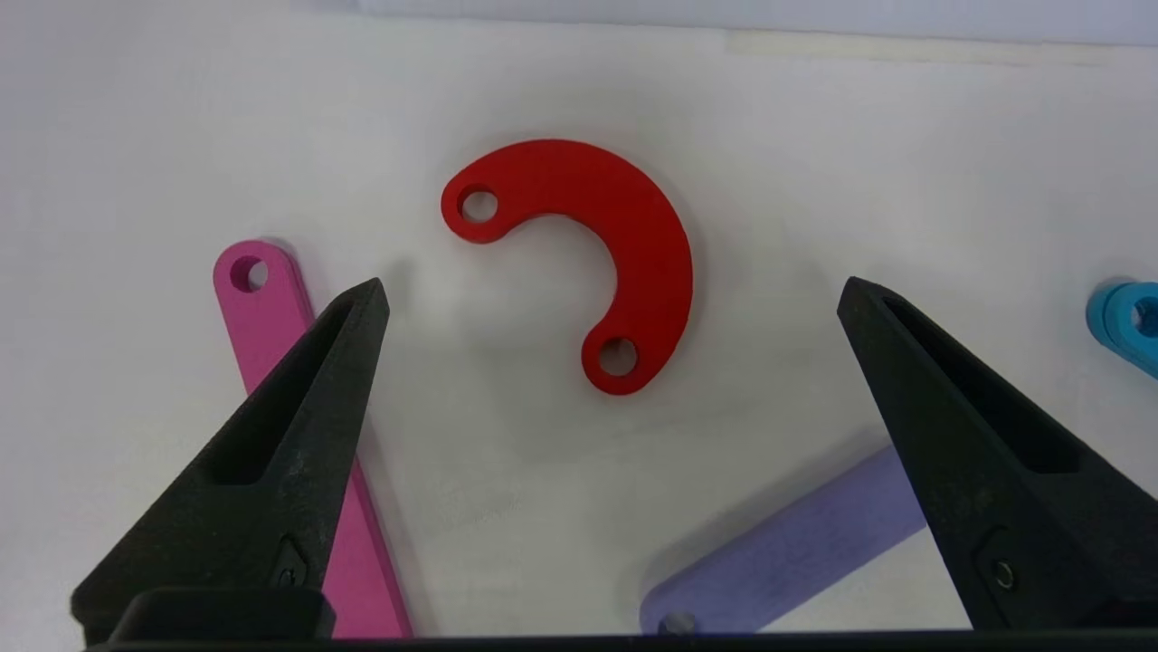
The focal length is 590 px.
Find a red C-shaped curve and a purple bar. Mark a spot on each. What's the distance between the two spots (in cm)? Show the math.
Red C-shaped curve: pixel (564, 177), depth ≈ 14.3 cm
Purple bar: pixel (826, 535), depth ≈ 13.6 cm
Offset across the image ≈ 10.5 cm
Depth offset = 14.3 - 13.6 = 0.7 cm
Straight-line distance = √(offset across the image² + depth offset²) = √(10.5² + 0.7²) = 10.5 cm
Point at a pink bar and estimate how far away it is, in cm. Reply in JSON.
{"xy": [267, 313], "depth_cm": 14.0}
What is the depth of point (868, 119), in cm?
15.7
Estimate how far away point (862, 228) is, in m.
0.153
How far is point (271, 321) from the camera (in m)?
0.140
